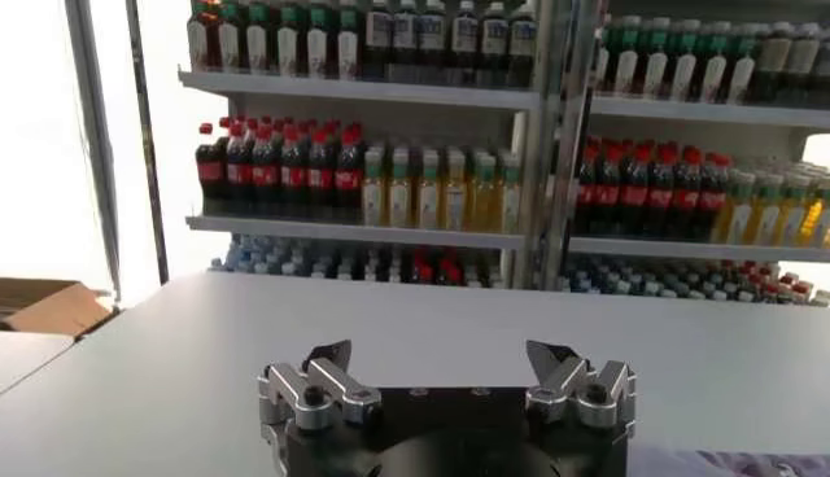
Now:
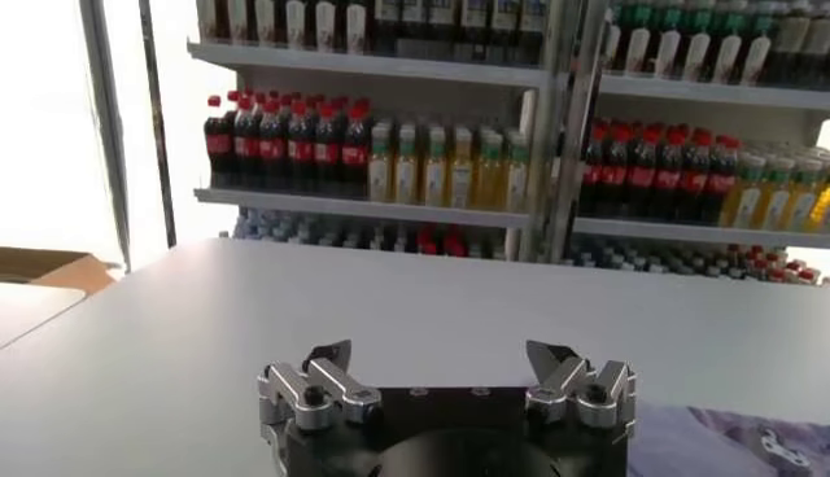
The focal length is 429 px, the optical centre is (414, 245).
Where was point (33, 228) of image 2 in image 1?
[20, 257]
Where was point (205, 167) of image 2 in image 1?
[197, 195]
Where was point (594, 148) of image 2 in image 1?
[587, 168]
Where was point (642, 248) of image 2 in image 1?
[637, 265]
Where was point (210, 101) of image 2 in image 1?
[202, 129]
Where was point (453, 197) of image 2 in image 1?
[447, 219]
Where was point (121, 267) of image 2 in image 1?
[110, 295]
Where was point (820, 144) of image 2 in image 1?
[806, 159]
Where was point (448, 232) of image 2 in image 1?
[443, 254]
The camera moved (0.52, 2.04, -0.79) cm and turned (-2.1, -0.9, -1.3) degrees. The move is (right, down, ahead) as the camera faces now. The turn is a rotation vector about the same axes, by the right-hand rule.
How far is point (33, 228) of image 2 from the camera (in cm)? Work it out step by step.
In image 1: (20, 257)
Lens distortion: small
Corrected for the turn = (20, 257) rotated by (2.1, 0.9, 1.3) degrees = (32, 232)
Shift in y = 232 - 228 = 4 px, too small to triangulate
Depth ≈ 188.2 cm
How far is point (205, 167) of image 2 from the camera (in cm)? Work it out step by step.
In image 1: (197, 195)
Lens distortion: small
Corrected for the turn = (197, 195) rotated by (2.1, 0.9, 1.3) degrees = (206, 175)
Shift in y = 175 - 167 = 8 px, too small to triangulate
Depth ≈ 117.4 cm
